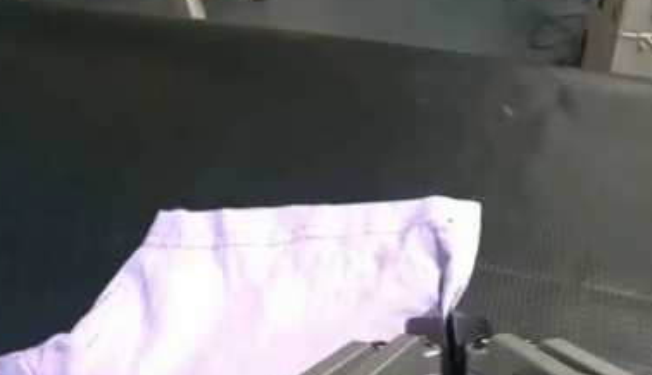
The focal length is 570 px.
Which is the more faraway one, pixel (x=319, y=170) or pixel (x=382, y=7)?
pixel (x=382, y=7)
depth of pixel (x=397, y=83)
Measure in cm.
33.9 cm
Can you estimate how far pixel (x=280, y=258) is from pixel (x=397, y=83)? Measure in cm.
14.0 cm
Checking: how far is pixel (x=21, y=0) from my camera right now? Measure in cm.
47.7 cm
